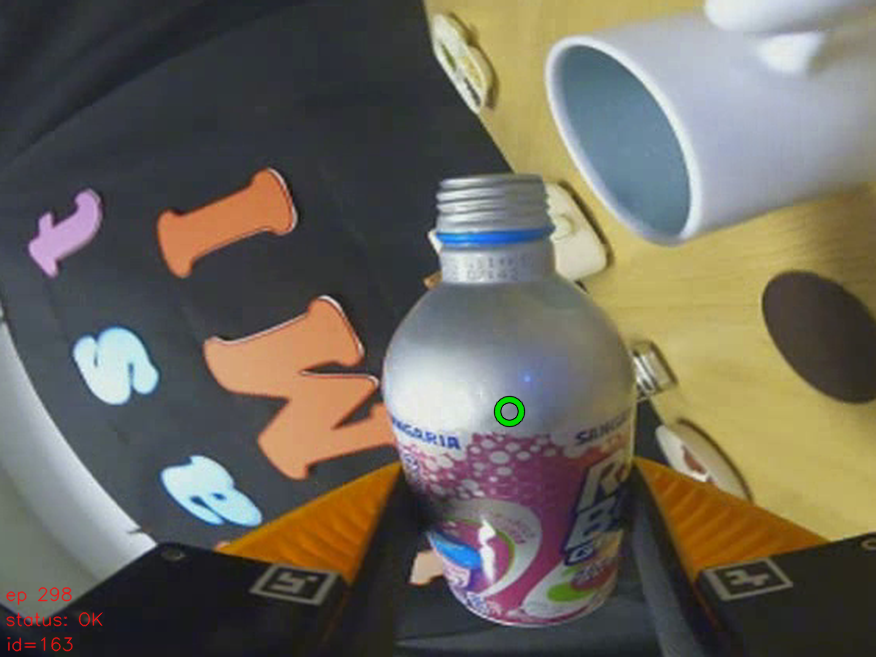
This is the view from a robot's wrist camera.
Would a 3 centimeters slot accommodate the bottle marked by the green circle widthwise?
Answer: No
